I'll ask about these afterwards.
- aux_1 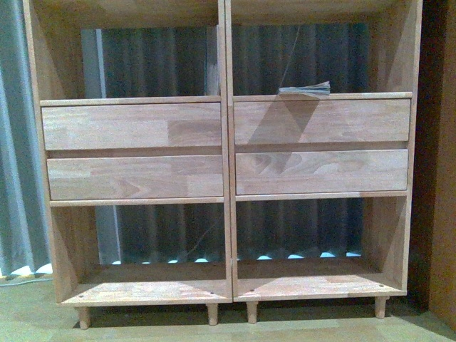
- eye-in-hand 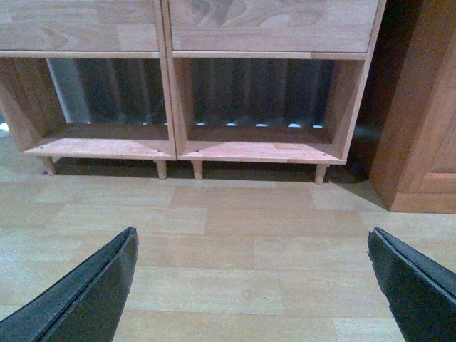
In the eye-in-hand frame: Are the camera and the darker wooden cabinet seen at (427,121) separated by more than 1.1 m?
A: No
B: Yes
A
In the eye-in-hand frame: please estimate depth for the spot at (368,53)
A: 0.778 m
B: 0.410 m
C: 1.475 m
A
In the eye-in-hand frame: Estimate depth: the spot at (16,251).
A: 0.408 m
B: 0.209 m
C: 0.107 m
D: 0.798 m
D
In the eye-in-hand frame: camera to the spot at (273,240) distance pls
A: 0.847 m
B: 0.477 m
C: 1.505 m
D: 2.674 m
A
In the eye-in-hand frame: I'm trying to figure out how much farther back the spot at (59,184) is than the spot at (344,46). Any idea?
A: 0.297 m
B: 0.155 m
A
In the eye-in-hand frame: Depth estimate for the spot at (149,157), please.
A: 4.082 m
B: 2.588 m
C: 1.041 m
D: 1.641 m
C
